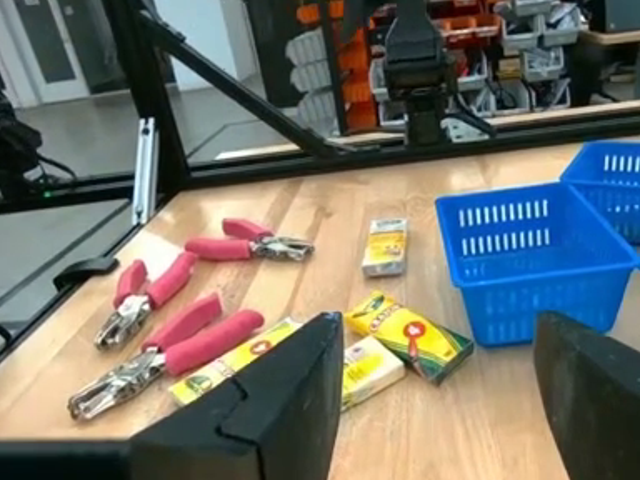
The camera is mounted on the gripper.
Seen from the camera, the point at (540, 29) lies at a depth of 2438 millimetres.
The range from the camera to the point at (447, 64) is 675 millimetres.
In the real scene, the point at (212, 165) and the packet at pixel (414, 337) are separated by 591 millimetres, point to point.
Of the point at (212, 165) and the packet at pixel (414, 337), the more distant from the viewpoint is the point at (212, 165).
